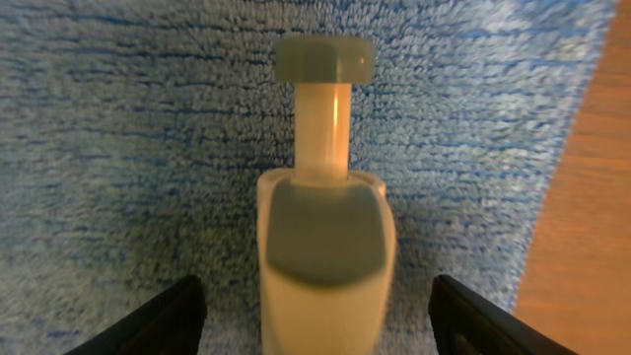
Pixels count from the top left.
The distance between the camera and the cloth at [117, 148] comes out to 0.09 meters.
From the viewpoint of this photo, point [72, 262] is 0.10 meters away.
Point [264, 138] lies at roughly 0.09 meters from the camera.
Measured from the camera, point [438, 230] is 0.10 meters away.
